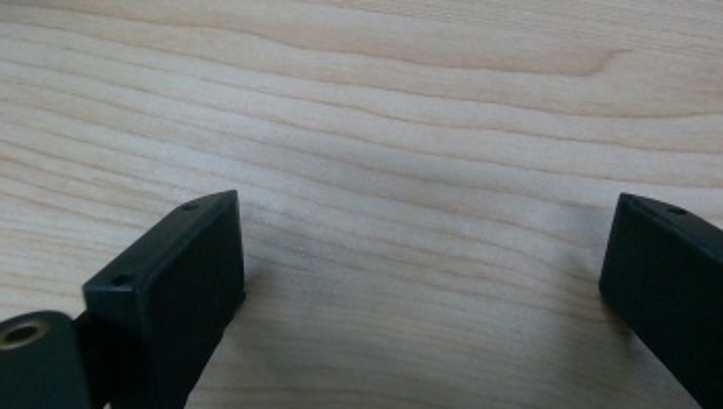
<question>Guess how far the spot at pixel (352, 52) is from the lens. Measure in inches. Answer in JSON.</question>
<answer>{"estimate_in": 5.3}</answer>
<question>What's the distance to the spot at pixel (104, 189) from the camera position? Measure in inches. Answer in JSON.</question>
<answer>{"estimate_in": 4.6}</answer>
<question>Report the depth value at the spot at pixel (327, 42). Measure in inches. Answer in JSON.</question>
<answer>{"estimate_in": 5.4}</answer>
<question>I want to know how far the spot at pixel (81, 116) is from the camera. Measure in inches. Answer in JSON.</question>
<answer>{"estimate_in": 5.0}</answer>
